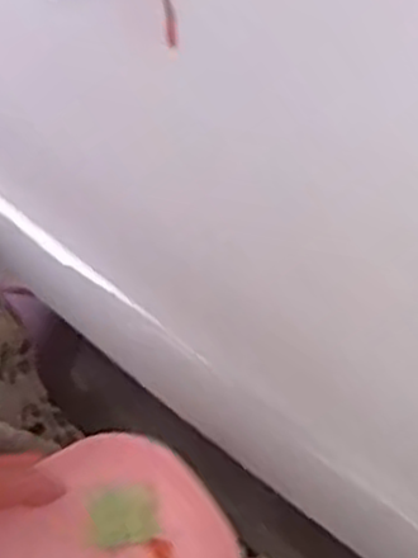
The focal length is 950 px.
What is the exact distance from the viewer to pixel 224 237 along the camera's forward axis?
688mm

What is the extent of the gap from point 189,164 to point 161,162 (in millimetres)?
22

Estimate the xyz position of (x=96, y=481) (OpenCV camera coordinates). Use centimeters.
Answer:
(-6.2, 11.1, 52.5)

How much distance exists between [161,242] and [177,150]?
7.1 cm

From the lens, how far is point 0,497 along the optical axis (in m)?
0.48

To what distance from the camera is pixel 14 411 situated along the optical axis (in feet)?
2.00

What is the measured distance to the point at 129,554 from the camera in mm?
514

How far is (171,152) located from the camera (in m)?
0.69

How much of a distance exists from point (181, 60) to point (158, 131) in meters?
0.06

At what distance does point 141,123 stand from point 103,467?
274mm

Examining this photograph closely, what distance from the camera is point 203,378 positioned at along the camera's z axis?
0.67 metres

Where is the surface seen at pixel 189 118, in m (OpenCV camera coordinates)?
(-0.014, -0.115, 0.680)

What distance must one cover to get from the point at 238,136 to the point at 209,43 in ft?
0.22

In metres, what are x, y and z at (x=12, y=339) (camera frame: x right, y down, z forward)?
(-0.130, 0.040, 0.628)

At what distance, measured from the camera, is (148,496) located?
1.726 feet

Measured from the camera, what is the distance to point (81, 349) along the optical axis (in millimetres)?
968

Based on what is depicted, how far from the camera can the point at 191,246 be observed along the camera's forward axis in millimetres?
702
